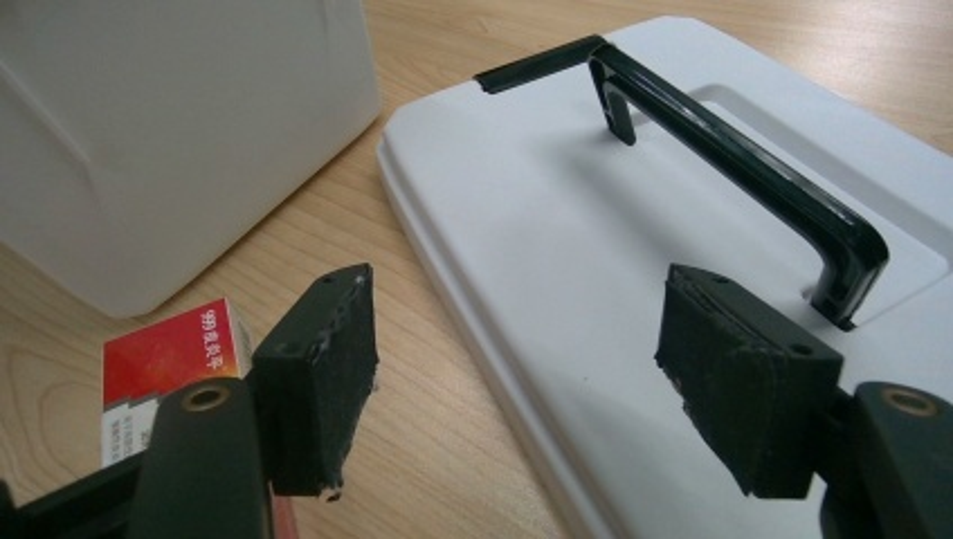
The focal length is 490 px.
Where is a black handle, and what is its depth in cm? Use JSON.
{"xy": [848, 243], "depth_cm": 10.7}
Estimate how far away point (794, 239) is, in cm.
15.5
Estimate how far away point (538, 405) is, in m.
0.135
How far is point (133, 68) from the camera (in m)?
0.140
